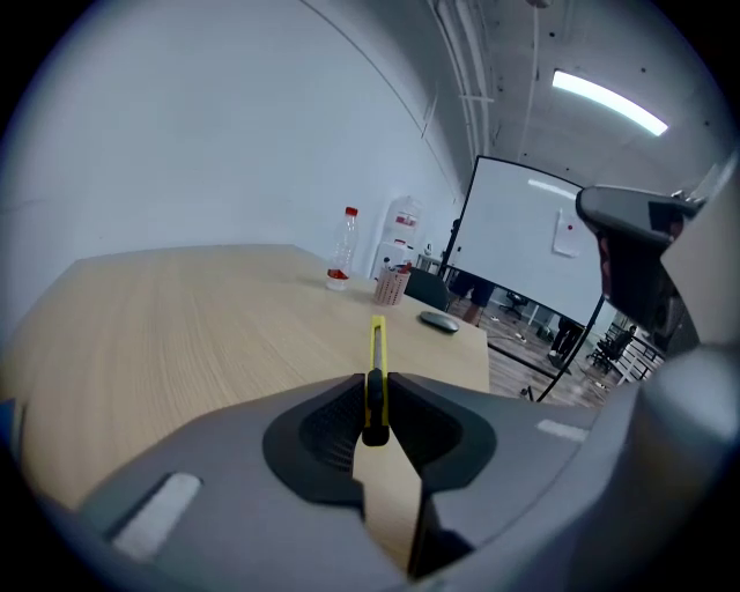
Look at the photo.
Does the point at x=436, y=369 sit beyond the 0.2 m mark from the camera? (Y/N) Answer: Y
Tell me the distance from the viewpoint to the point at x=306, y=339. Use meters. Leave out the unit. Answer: 0.258
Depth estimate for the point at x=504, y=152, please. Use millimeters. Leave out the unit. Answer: 2412
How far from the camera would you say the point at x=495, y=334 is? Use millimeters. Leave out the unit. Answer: 2310
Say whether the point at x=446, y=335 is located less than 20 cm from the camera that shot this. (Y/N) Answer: N
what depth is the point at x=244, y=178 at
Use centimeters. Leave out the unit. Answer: 54.6
